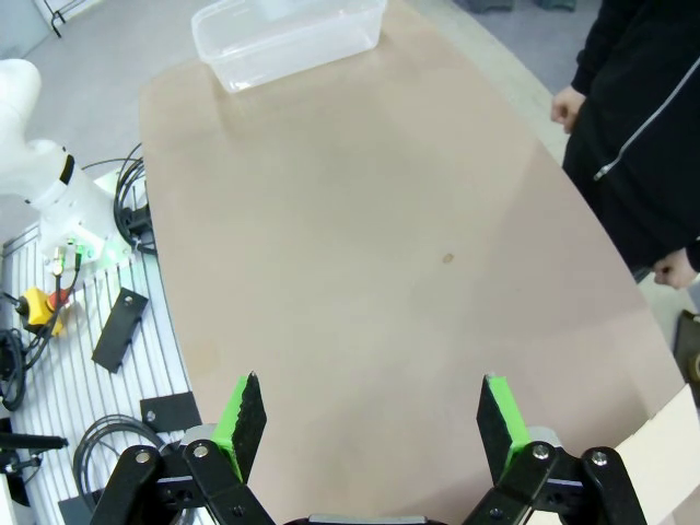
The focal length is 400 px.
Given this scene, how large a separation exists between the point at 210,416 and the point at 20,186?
1.569 feet

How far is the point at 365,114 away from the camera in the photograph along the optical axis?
1.941ft

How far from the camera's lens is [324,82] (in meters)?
0.627

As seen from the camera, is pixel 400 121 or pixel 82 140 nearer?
pixel 400 121

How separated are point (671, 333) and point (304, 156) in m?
1.644

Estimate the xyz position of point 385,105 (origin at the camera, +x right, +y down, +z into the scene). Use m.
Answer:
(0.056, -0.266, 0.596)

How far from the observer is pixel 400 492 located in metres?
0.391

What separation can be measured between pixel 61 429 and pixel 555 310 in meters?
0.847

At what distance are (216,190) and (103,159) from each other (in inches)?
69.05

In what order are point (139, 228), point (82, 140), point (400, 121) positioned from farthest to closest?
1. point (82, 140)
2. point (139, 228)
3. point (400, 121)

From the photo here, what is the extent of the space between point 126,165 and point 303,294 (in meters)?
0.541

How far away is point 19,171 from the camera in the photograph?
1.467 ft

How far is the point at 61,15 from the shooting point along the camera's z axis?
2576 millimetres

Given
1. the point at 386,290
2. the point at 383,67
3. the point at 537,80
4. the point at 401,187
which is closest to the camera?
the point at 386,290

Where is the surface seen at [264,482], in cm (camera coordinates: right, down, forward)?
(-9.8, 24.0, 40.3)

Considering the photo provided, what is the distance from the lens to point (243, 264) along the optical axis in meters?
0.508

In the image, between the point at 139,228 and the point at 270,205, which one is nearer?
the point at 270,205

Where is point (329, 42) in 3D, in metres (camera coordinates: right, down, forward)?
(-0.035, -0.385, 0.589)

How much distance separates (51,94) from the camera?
2.142 m

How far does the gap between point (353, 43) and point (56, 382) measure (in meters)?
0.841

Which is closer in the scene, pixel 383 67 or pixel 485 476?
pixel 485 476

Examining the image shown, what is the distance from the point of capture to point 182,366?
0.610 m

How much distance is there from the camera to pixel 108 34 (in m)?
2.356
